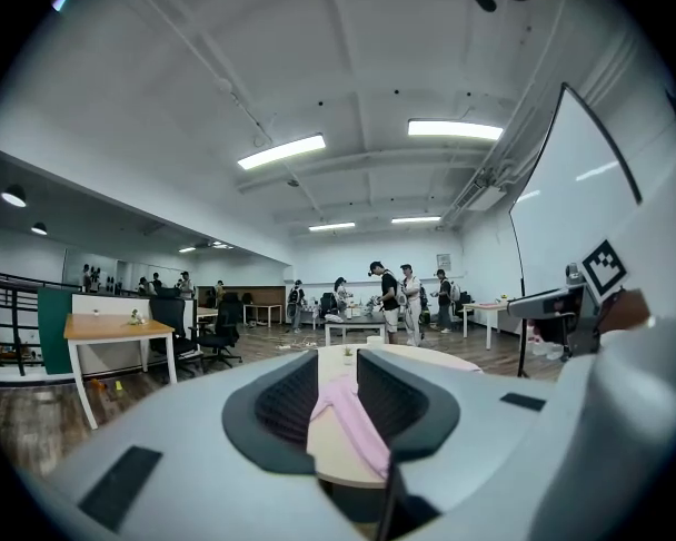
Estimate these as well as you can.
Depth ordering question: the spot at pixel 321,253 in front of the pink sleeve at 357,422 relative to the camera? True or false?

false

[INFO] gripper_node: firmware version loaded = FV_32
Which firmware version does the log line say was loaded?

FV_32

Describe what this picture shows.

A wide fisheye view past a gripper's dark jaws shows a pink cloth on a round table, with several people standing among tables in a large white room.

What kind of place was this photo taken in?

It was taken in a large indoor workspace with white walls, a wood-look floor and several tables.

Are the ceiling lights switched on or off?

Switched on

